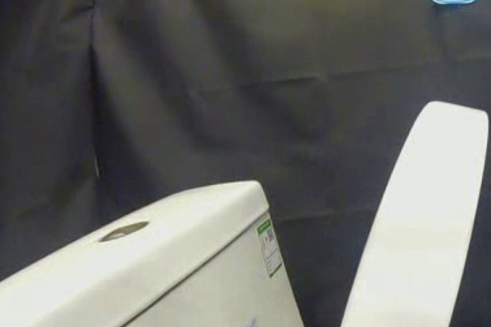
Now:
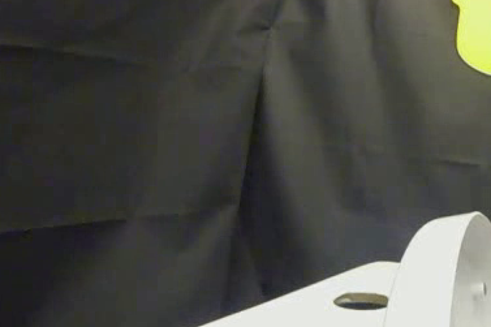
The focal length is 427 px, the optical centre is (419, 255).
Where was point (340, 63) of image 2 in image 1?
[162, 17]
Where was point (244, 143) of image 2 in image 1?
[89, 118]
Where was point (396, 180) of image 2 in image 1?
[239, 111]
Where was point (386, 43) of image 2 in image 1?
out of view
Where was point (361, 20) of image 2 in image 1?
out of view
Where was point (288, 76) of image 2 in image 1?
[117, 43]
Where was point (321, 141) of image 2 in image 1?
[158, 94]
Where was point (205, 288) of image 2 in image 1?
hidden
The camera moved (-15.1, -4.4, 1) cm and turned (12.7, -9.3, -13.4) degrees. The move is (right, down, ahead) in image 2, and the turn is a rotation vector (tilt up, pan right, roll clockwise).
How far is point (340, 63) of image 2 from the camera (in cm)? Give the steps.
Same point in image 1: (162, 17)
Lens distortion: too large to triangulate
Depth ≈ 101.0 cm
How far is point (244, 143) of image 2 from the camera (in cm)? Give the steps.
Same point in image 1: (89, 118)
Lens distortion: too large to triangulate
Depth ≈ 94.5 cm
